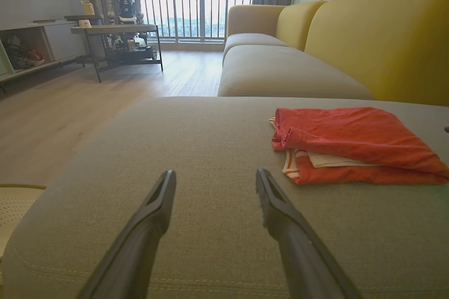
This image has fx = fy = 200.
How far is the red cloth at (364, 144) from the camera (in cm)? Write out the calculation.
True span ≈ 20.6 cm
Opposite edges: (272, 144), (427, 145)
Span in the image = √((427 - 272)² + (145 - 144)²) = 155 px
Distance = focal length · true span / span in the image = 200 · 20.6 / 155 = 26.6 cm
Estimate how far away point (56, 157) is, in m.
0.97
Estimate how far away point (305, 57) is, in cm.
110.0
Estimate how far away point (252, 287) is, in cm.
18.6
